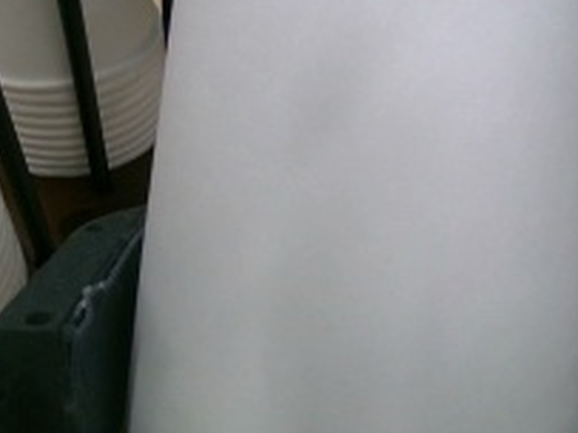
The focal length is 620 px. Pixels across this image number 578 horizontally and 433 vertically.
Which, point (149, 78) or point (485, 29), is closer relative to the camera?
point (485, 29)

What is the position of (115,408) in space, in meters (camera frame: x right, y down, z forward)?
(-0.020, 0.022, 0.070)

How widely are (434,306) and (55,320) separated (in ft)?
0.123

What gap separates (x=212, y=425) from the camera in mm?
61

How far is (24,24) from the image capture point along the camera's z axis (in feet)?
0.614

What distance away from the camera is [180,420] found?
0.208 ft

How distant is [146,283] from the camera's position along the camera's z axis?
71mm

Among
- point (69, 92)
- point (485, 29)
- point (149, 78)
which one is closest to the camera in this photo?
point (485, 29)

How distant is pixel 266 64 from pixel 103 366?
37mm

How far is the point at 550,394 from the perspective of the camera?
60mm

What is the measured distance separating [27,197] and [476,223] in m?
0.160

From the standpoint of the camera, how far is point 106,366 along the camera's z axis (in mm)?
69

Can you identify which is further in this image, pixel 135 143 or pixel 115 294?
pixel 135 143

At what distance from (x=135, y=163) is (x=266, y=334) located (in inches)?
7.72

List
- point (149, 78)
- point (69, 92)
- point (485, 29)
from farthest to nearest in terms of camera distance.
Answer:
point (149, 78), point (69, 92), point (485, 29)

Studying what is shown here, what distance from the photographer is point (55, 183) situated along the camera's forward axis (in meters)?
0.232

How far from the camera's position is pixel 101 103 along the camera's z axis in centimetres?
21.6

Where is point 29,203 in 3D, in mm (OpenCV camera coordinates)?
(-78, -4, 186)

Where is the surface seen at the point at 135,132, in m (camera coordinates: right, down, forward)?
(-0.059, -0.032, 0.237)

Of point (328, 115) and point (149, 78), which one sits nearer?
point (328, 115)

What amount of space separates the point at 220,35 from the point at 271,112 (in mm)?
11

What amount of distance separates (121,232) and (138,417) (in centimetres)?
2.5

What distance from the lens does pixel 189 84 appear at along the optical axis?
67mm
